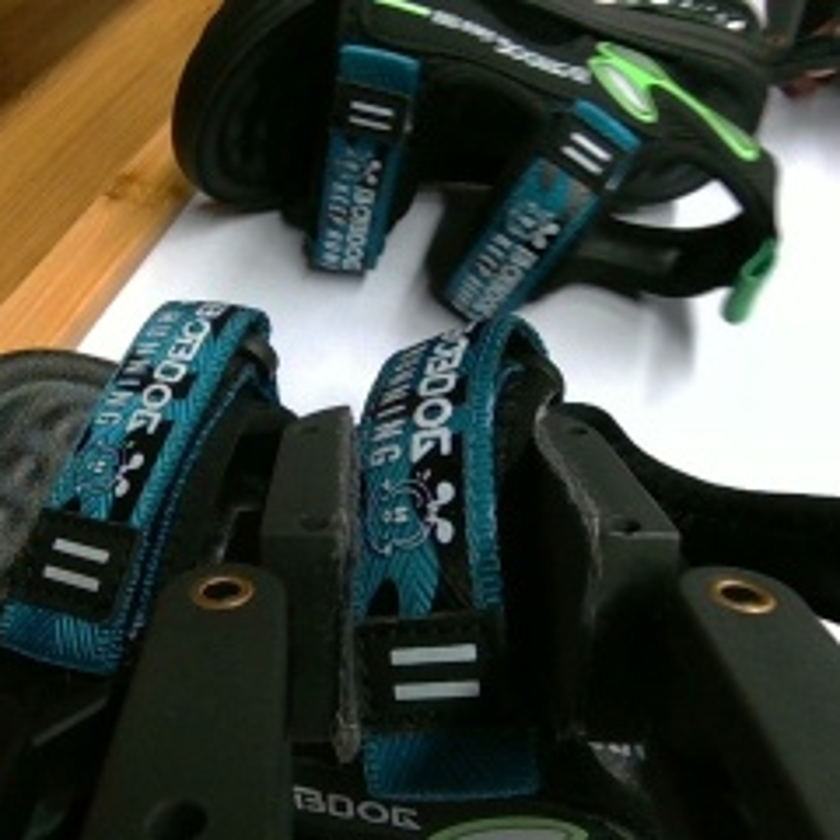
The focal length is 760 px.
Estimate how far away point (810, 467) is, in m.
0.22
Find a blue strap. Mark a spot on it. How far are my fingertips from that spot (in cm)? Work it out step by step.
Where the fingertips would meet: pixel (432, 470), depth ≈ 11.4 cm
Blue strap: pixel (201, 358), depth ≈ 11.1 cm
Ahead = object depth − fingertip depth = 11.1 − 11.4 = -0.3 cm
Right of the fingertips ≈ -3.4 cm
Down from the fingertips ≈ -1.6 cm
Total distance = √(ahead² + right² + down²) = √((-0.3)² + (-3.4)² + (-1.6)²) = 3.8 cm
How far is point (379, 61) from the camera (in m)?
0.18
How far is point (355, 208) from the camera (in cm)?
21.1
